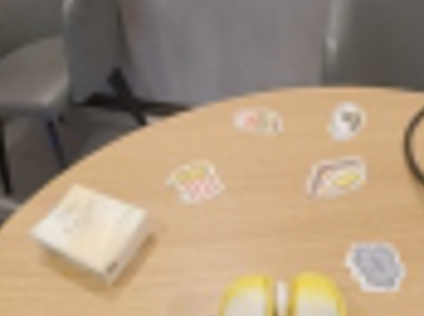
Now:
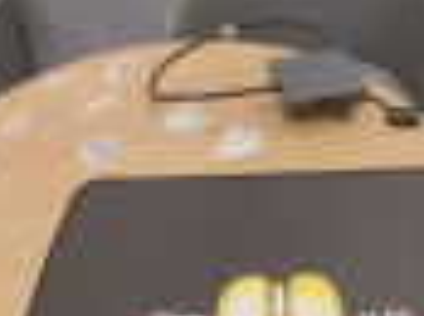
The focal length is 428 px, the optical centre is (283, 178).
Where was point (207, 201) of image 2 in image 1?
out of view
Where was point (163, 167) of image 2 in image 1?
out of view
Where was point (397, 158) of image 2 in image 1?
out of view
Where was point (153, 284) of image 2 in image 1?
out of view
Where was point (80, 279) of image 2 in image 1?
out of view
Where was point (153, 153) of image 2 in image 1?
out of view
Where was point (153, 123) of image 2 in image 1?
out of view
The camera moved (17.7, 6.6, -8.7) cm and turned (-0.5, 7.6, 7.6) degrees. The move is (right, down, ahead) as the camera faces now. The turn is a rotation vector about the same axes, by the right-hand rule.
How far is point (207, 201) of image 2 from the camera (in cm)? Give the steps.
Match in image 1: out of view, so can't triangulate
Depth ≈ 28.1 cm
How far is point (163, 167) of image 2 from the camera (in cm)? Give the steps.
Match in image 1: out of view, so can't triangulate
Depth ≈ 31.2 cm
